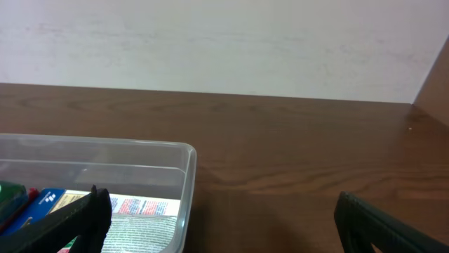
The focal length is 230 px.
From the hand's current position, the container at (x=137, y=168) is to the left.
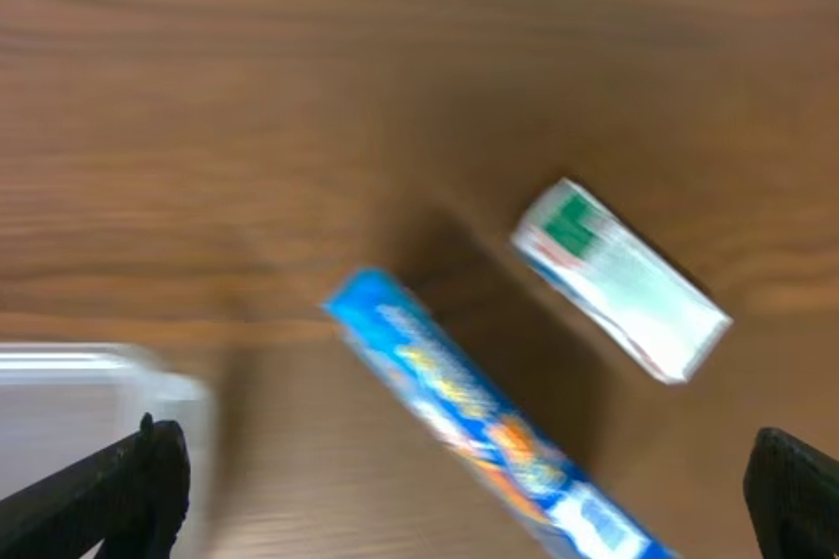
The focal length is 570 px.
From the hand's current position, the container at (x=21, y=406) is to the left.
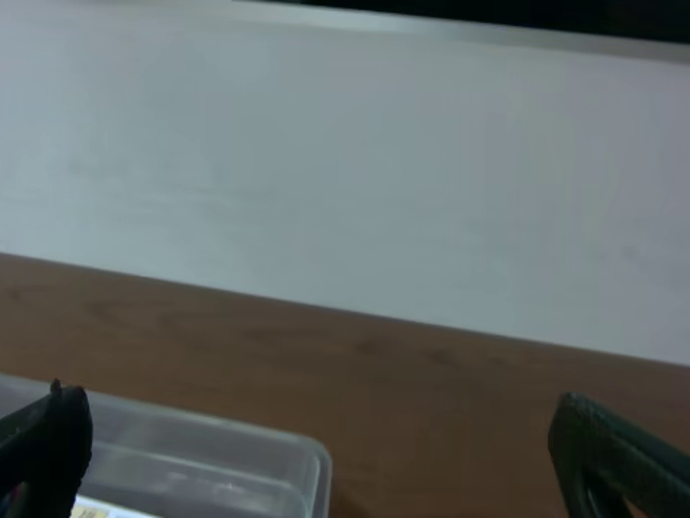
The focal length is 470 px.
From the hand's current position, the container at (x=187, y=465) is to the left.
